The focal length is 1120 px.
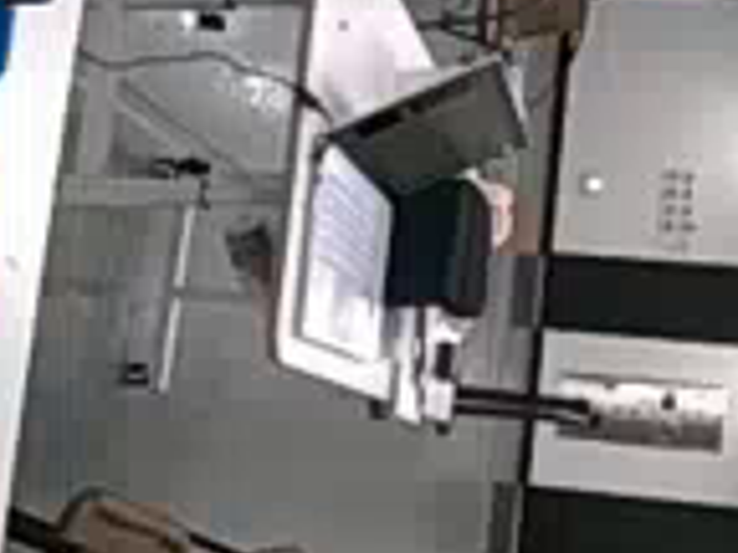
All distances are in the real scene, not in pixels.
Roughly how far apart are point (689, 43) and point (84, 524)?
815.3 centimetres

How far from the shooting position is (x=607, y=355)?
9.18 m

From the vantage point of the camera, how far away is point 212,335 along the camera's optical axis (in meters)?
3.06

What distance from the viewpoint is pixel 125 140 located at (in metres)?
2.43

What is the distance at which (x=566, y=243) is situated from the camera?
9.14 meters

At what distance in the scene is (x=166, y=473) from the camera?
9.181ft

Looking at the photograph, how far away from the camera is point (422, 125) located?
141.4 centimetres

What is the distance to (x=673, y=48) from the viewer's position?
28.701 feet

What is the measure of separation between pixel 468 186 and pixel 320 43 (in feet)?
1.36

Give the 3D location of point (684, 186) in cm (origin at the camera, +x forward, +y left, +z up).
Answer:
(883.8, -255.7, 72.5)

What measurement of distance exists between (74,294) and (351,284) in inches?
37.54

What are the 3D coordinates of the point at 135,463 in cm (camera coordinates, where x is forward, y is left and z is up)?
(262.3, 53.4, -43.5)

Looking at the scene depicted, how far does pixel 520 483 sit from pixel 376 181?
8.16m

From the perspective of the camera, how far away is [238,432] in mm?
3292

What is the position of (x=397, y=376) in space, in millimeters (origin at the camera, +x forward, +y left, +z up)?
(1802, -50, -162)

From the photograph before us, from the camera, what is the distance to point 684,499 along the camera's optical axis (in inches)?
362.82

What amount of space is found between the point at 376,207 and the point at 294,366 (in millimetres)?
358
